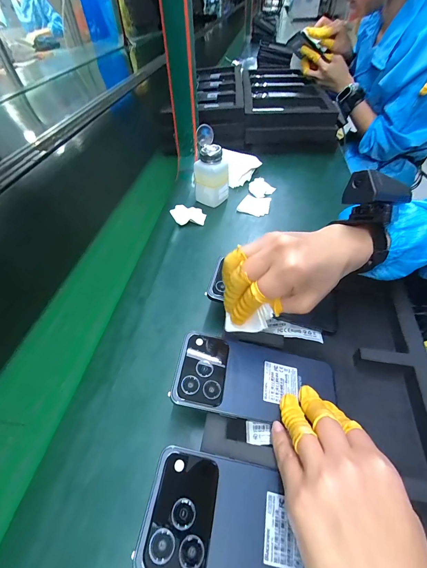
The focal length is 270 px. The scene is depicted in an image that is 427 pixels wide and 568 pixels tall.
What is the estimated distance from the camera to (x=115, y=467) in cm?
25.5

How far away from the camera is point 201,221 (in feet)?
1.626

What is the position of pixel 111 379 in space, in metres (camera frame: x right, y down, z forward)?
(-0.115, 0.109, 0.302)

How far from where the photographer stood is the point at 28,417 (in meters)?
0.290

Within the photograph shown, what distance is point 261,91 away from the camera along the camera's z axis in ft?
2.518

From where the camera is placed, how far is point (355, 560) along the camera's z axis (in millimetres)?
146

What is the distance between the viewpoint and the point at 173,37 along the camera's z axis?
439mm

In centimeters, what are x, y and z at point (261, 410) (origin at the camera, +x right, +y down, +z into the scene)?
(4.5, 11.9, 25.0)

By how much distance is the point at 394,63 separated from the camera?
612mm

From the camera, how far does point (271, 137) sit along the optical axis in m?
0.653

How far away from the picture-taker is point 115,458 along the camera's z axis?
0.259 m

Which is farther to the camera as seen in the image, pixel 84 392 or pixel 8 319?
pixel 8 319

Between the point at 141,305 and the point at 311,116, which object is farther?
the point at 311,116

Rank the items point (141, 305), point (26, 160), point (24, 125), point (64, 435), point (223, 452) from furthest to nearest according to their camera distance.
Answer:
point (24, 125) → point (26, 160) → point (141, 305) → point (64, 435) → point (223, 452)

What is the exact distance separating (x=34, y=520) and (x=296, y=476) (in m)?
0.226

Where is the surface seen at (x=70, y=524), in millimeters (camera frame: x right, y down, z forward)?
(-122, 206, 229)

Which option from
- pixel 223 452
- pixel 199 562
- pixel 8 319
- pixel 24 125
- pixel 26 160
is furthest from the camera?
pixel 24 125

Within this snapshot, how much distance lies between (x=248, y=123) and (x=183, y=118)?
18.8 cm

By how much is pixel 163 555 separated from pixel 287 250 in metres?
0.234

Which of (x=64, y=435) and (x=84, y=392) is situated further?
(x=84, y=392)

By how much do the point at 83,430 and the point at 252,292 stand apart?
218 millimetres

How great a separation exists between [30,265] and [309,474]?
0.772 meters

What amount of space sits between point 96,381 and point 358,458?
0.258 m
